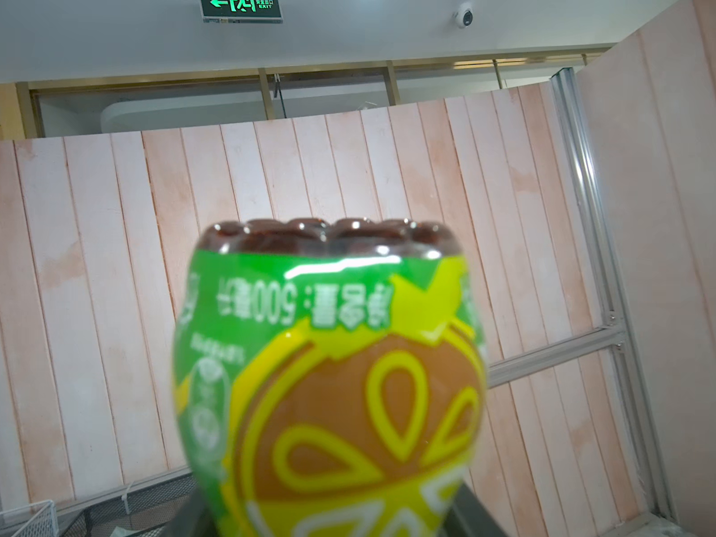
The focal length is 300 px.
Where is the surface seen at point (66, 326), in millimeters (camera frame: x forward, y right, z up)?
(431, -463, -86)

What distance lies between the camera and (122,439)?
441 mm

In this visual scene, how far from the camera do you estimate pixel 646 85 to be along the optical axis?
648 mm

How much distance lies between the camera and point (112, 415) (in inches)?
17.36

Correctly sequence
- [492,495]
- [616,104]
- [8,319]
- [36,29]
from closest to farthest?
[8,319] < [492,495] < [616,104] < [36,29]

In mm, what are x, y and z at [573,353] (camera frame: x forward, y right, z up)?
(717, 470, -177)

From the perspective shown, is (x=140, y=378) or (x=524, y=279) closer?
(x=140, y=378)

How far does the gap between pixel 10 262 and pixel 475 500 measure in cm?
66.1

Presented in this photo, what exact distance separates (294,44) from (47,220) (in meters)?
1.583

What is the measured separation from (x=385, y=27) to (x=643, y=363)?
1.761 m

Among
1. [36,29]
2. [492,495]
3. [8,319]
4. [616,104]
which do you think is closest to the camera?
[8,319]

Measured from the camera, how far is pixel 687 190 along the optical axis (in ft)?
2.031

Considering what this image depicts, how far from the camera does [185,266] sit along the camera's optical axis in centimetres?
50.2

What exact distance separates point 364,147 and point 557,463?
76.1 cm

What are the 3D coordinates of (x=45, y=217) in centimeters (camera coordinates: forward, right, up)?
(43.5, -50.0, 7.7)

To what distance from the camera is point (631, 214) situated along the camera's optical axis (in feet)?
2.305

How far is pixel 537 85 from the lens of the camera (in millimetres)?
782

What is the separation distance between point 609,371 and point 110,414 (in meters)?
1.017

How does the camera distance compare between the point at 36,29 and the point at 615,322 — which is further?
the point at 36,29

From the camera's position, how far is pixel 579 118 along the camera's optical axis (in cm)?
75.5

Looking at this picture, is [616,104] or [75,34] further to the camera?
[75,34]

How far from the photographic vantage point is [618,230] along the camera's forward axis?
729 mm

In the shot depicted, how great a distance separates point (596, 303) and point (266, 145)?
31.85 inches
